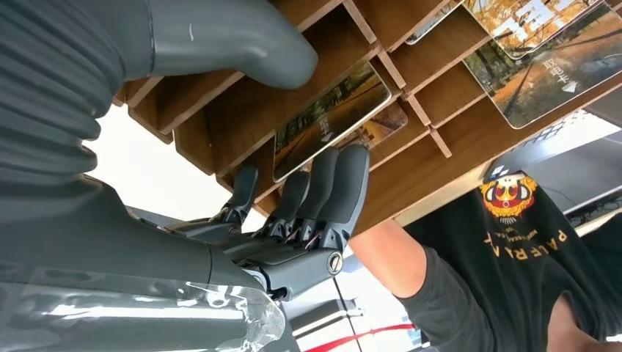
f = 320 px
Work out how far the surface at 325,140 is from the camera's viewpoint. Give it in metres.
Roughly 0.099 m.
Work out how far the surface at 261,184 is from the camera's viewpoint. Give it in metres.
The surface at 261,184 sits about 0.157 m away.
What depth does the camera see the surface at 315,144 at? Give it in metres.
It's roughly 0.101 m from the lens.
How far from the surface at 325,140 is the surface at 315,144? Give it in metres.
Close to 0.003 m.
